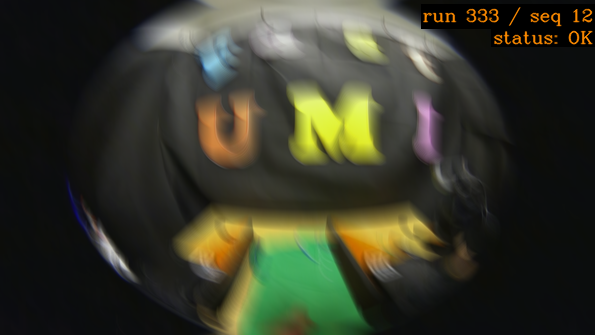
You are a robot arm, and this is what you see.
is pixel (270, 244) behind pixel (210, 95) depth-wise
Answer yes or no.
No.

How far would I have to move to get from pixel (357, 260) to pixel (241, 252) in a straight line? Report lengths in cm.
8.6 cm.

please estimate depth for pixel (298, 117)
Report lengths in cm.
56.0 cm.

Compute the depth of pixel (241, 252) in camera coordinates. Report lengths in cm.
9.3 cm.

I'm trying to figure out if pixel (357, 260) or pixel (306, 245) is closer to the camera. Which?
Pixel (357, 260).

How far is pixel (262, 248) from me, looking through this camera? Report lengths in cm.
45.7 cm.

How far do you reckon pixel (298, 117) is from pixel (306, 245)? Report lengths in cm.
55.5 cm.

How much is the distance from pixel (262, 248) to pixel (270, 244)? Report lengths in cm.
3.6 cm.

